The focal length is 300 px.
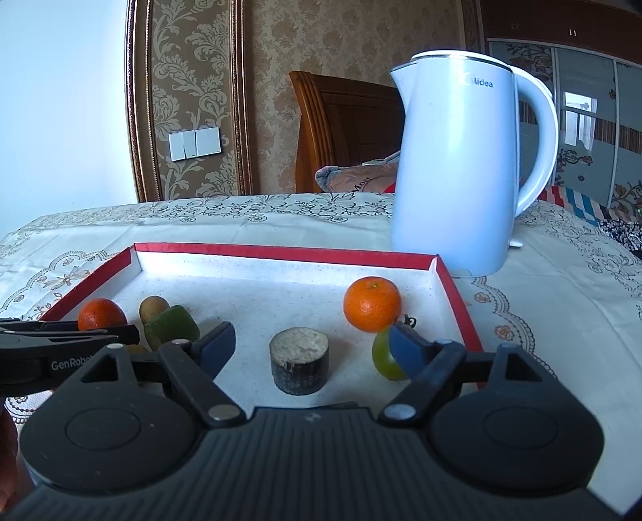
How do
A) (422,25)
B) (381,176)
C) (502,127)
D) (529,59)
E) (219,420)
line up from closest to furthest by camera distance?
(219,420)
(502,127)
(381,176)
(422,25)
(529,59)

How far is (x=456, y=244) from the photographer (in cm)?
28.1

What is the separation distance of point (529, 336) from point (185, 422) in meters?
0.250

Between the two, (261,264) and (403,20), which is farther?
(403,20)

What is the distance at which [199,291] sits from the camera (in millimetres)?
267

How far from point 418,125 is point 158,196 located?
82.3 cm

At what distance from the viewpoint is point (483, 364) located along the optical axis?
7.8 cm

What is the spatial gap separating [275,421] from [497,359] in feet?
0.210

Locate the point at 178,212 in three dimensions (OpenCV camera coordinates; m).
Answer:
(-0.242, -0.074, 0.505)

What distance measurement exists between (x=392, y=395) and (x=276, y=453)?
138mm

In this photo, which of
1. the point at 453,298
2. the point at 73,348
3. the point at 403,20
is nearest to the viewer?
the point at 73,348

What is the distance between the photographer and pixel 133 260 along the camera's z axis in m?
0.287

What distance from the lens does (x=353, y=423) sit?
0.053 metres

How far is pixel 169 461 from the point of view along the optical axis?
39 mm

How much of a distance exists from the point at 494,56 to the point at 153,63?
11.555 feet

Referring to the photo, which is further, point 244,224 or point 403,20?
point 403,20

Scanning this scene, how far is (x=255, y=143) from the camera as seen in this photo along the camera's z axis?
3.493 ft

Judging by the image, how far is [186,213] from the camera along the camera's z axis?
49.6 centimetres

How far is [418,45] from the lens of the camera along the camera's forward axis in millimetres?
1526

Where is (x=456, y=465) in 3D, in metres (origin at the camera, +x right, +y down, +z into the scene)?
(0.025, 0.037, 0.038)

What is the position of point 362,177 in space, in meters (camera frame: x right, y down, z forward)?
(0.178, -0.265, 1.017)

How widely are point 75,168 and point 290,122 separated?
2.738 feet

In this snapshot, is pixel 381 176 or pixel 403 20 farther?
pixel 403 20
